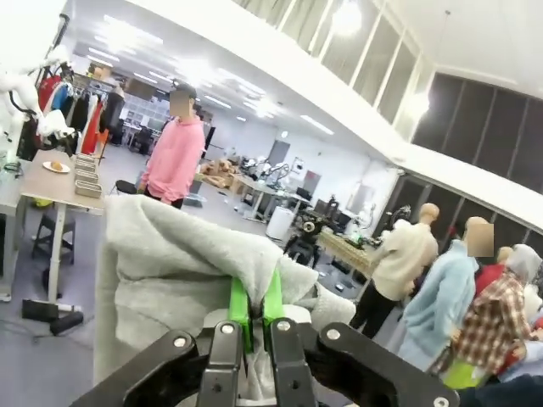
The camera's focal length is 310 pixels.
the point at (484, 137) observed depth = 4.16 m
the point at (28, 151) observed depth = 2.39 m
depth to the point at (255, 201) = 6.42 m
the point at (264, 13)/the point at (242, 148) closer to camera = the point at (264, 13)
camera-to-point at (74, 245) distance = 2.40 m
the point at (83, 243) range from camera = 2.74 m
